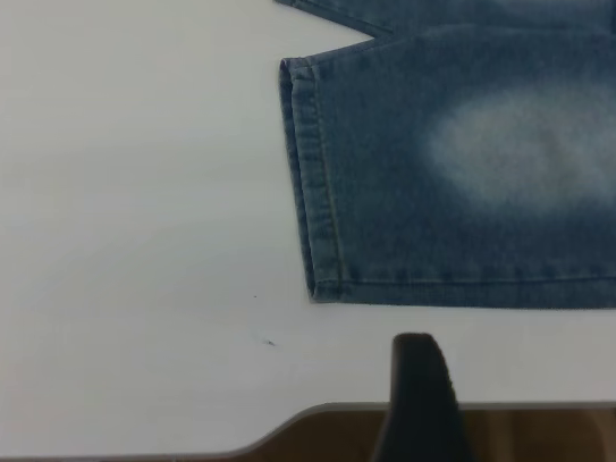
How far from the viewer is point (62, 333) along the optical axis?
0.42 meters

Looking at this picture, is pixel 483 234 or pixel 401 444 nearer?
pixel 401 444

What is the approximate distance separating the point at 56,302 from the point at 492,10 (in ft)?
1.19

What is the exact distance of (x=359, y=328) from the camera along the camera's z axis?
0.43 meters

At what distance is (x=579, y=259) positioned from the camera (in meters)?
0.45

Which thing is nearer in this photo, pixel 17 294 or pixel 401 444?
pixel 401 444

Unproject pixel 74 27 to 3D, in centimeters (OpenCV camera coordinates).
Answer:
(-16.9, -14.7, 50.5)

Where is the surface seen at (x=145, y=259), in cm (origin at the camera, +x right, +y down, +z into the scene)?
(-10.3, 1.8, 44.4)

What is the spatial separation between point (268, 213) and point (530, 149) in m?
0.18

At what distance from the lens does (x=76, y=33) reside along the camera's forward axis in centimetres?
50.4

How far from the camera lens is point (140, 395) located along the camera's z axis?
403 millimetres

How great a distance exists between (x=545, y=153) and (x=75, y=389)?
0.33 metres

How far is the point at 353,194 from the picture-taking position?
455mm

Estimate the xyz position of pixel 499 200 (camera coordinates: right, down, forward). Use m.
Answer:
(0.126, -0.020, 0.457)

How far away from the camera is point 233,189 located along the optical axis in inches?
18.41

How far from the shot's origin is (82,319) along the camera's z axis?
42.2 cm

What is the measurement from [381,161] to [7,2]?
0.972ft

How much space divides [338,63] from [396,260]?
153 mm

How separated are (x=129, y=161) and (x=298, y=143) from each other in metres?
0.12

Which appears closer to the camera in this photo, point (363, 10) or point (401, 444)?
point (401, 444)

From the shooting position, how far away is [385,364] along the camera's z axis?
0.42 metres
